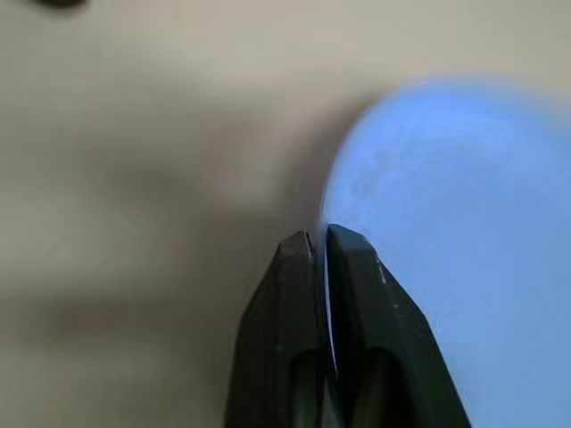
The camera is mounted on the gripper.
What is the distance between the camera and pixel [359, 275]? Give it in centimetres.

7.1

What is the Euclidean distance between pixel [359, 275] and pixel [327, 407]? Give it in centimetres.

2.7

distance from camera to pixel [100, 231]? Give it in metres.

0.103

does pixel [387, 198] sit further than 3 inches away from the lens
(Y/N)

Y

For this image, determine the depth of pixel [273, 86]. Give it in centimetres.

14.8

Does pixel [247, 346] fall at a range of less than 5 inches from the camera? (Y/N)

Y

